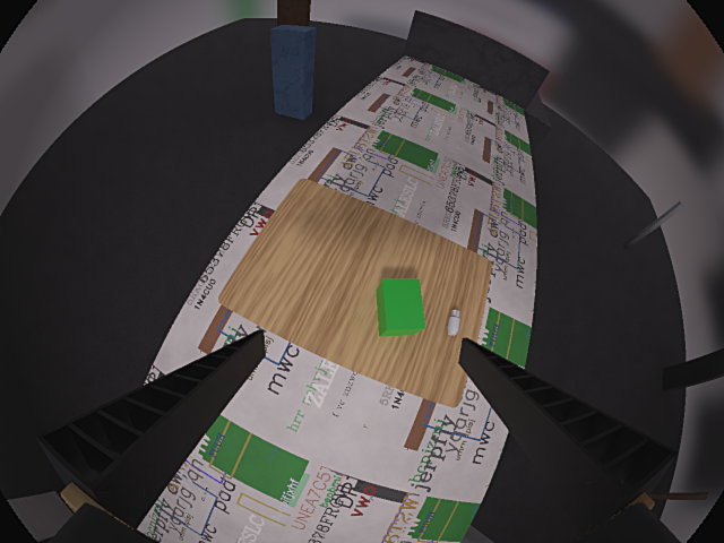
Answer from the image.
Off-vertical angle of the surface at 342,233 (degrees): 90 degrees
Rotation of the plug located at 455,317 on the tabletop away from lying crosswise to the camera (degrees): 73 degrees
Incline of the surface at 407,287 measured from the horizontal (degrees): 0 degrees
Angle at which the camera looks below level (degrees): 65 degrees
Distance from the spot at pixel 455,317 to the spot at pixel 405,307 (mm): 94 mm
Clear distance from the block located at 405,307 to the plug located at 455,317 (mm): 52 mm
